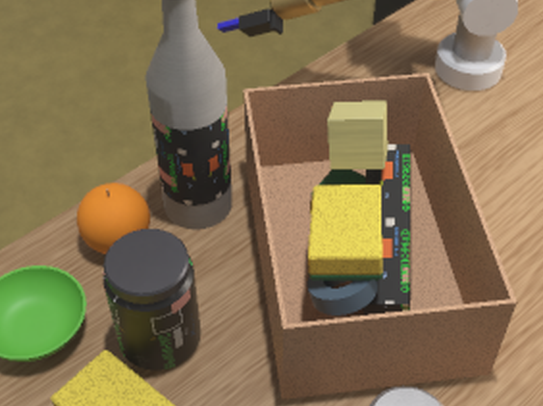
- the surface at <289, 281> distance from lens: 88.5 centimetres
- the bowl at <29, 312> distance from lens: 86.0 centimetres
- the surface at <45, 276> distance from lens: 86.8 centimetres
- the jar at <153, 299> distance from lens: 73.3 centimetres
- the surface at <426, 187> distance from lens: 96.2 centimetres
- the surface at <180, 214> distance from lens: 92.2 centimetres
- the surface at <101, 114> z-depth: 215.8 centimetres
